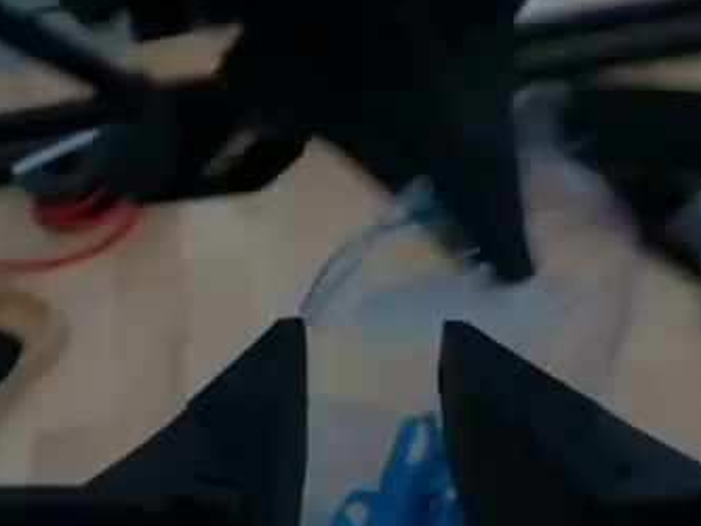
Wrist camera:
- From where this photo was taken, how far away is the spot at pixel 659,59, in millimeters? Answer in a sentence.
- Relative to the camera, the spot at pixel 659,59 sits at a depth of 575 millimeters.
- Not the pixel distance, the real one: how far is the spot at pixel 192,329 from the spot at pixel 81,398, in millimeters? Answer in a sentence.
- In the real scene, the spot at pixel 192,329 and the spot at pixel 81,398 are separated by 73 millimeters, point to point.
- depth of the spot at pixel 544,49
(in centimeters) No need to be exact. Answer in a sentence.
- From the lens, the spot at pixel 544,49 is about 57 centimeters away.
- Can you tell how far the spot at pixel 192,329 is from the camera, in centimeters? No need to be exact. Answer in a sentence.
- Relative to the camera, the spot at pixel 192,329 sits at a depth of 40 centimeters.
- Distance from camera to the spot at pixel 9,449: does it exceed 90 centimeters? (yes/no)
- No
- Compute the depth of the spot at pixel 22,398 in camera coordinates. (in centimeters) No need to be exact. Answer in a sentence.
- The distance between the lens and the spot at pixel 22,398 is 37 centimeters.
